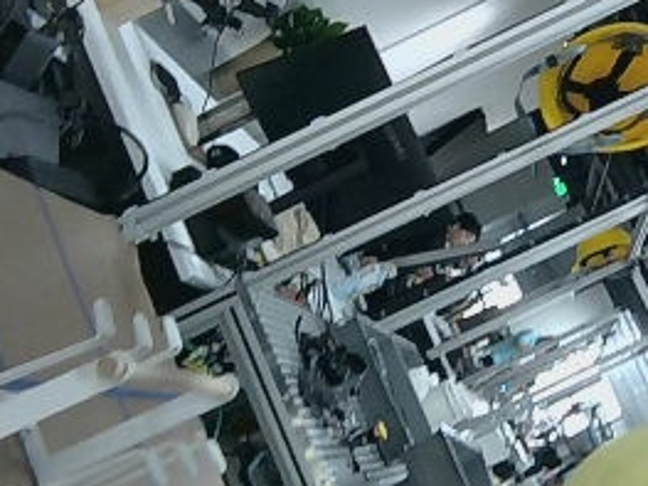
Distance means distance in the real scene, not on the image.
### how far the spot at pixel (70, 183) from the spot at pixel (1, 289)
1.1 ft

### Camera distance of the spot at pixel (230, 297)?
6.8 ft

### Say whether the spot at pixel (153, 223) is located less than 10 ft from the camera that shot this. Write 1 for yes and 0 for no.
1

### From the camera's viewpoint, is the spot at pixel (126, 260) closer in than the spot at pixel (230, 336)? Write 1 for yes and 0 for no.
1

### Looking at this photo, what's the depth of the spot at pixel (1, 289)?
3.5 ft

